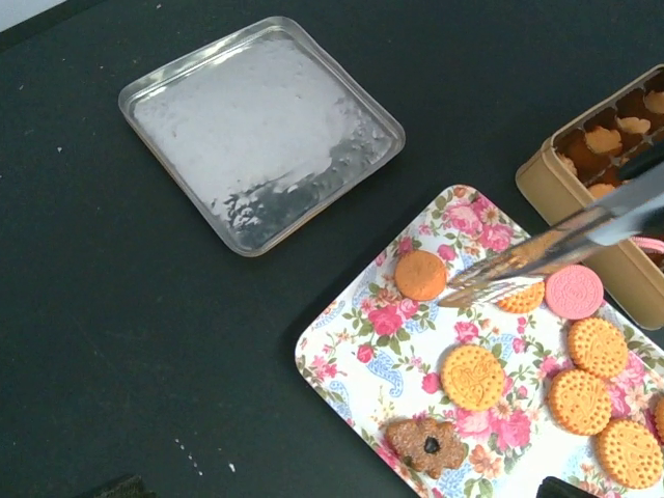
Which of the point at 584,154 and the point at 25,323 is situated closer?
the point at 25,323

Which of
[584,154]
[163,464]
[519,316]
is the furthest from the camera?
[584,154]

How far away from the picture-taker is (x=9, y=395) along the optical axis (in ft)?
0.990

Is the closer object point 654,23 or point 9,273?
point 9,273

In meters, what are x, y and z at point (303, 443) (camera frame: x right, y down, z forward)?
(-0.020, 0.135, 0.312)

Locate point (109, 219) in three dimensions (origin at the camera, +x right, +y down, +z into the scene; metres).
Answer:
(-0.172, -0.023, 0.352)

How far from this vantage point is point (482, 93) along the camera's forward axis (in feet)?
1.445

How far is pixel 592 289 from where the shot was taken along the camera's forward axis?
356mm

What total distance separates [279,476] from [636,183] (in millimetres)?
271

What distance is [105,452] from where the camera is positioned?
29.7 centimetres

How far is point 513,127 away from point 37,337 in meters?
0.435

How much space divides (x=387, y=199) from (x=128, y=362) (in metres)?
0.236

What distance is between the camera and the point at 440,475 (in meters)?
0.311

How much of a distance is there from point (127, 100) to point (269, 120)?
0.119 metres

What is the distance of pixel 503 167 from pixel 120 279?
13.31 inches

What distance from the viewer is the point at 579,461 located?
0.326m

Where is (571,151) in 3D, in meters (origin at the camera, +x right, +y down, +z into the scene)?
(0.207, -0.084, 0.386)

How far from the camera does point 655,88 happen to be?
410 mm

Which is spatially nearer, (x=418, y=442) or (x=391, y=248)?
(x=418, y=442)

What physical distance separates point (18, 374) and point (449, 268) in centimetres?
32.3

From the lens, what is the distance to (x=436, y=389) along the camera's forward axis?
33.2 centimetres

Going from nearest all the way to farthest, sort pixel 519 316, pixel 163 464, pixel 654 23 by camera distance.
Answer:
pixel 163 464 < pixel 519 316 < pixel 654 23

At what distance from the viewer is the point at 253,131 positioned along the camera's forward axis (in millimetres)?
391
